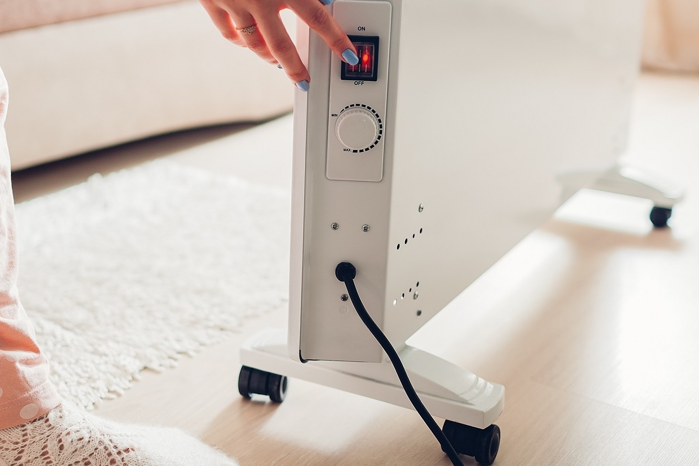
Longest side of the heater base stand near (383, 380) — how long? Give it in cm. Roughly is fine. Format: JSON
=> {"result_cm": 26}
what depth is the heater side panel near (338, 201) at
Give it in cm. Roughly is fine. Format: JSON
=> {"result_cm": 114}
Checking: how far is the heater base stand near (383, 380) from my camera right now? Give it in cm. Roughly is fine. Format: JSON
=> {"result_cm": 122}
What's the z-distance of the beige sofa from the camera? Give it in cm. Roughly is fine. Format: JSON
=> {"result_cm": 192}
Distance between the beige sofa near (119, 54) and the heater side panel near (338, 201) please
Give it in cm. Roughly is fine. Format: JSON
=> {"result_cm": 86}
